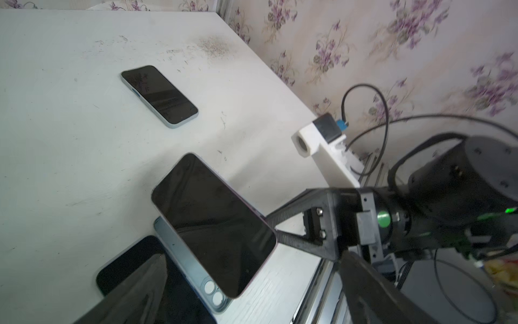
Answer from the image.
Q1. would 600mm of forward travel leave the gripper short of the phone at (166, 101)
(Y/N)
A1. N

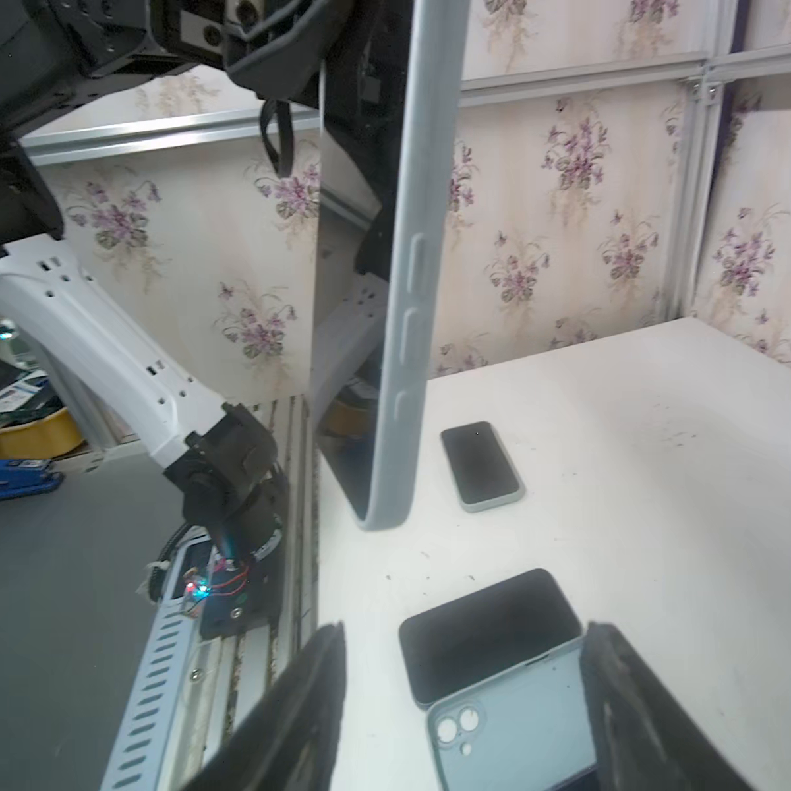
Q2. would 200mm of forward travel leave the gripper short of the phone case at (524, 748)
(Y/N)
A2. N

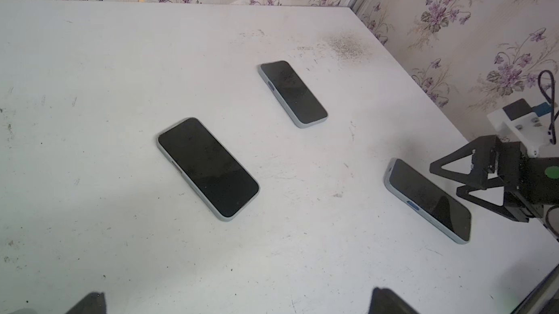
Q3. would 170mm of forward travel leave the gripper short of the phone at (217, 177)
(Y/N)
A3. Y

